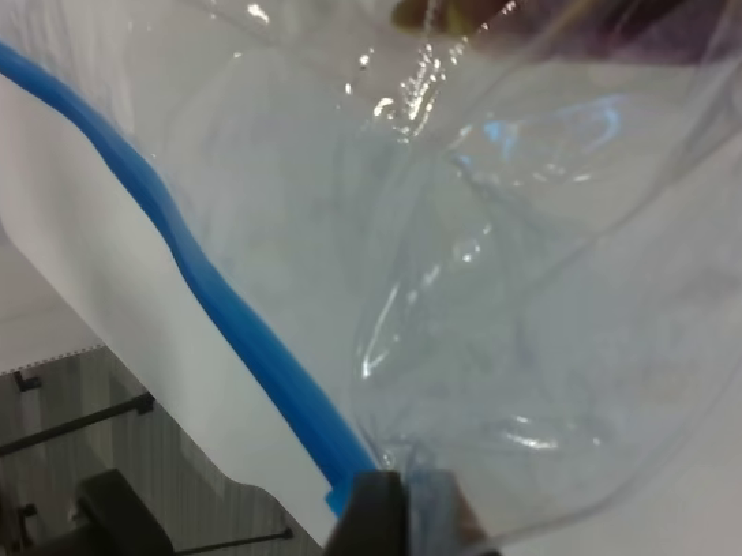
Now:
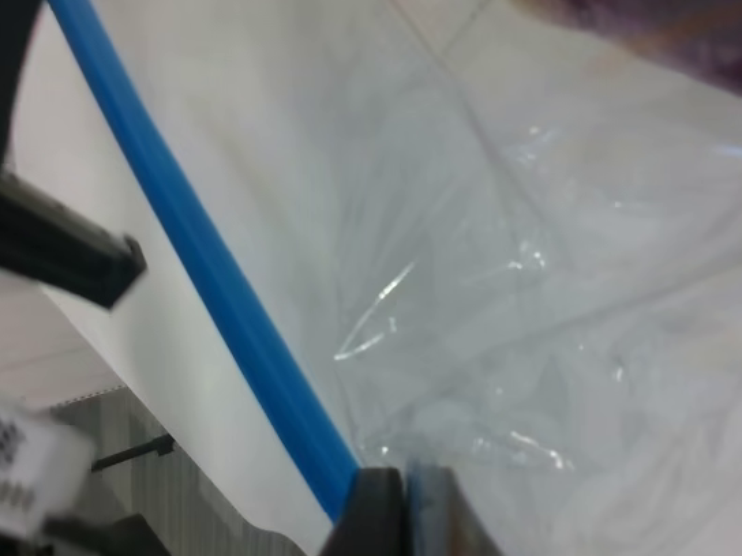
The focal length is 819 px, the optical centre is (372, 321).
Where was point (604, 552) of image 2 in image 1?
[581, 505]
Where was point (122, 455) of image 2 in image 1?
[101, 414]
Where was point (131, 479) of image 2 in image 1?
[112, 437]
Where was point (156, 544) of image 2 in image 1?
[135, 501]
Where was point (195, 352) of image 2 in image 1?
[171, 308]
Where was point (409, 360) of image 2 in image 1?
[388, 315]
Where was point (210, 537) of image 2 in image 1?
[192, 494]
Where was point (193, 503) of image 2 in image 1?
[174, 461]
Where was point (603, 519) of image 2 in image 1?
[580, 473]
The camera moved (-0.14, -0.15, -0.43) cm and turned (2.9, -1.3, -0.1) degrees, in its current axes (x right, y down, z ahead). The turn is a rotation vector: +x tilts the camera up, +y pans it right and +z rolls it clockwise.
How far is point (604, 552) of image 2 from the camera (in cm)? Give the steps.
Match in image 1: (581, 505)
Lens distortion: small
With the camera's turn undone = (581, 505) rotated by (-2.9, 1.3, 0.1) degrees = (603, 551)
Shift in x = 603 - 604 = -1 px, too small to triangulate
Estimated depth ~ 27.0 cm
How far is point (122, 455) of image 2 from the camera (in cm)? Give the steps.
Match in image 1: (101, 414)
Lens distortion: small
With the camera's turn undone = (101, 414) rotated by (-2.9, 1.3, 0.1) degrees = (119, 455)
Shift in x = 119 - 122 = -3 px, too small to triangulate
Estimated depth ~ 137.8 cm
